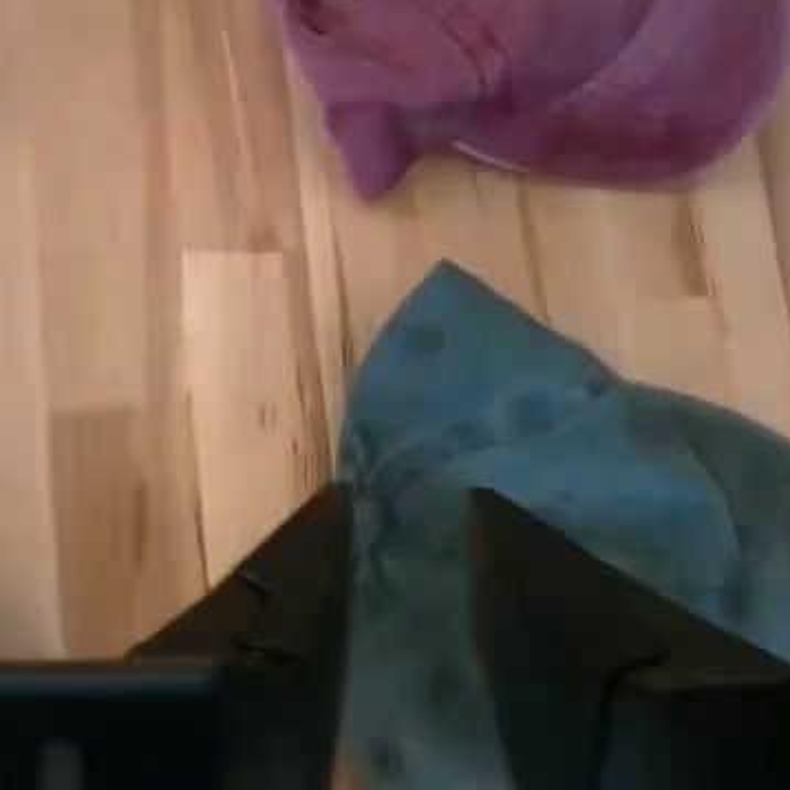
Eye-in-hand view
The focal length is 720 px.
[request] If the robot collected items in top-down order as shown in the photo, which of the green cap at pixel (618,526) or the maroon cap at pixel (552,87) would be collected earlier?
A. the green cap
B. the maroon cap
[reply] B
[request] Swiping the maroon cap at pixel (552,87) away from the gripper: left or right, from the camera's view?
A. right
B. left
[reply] A
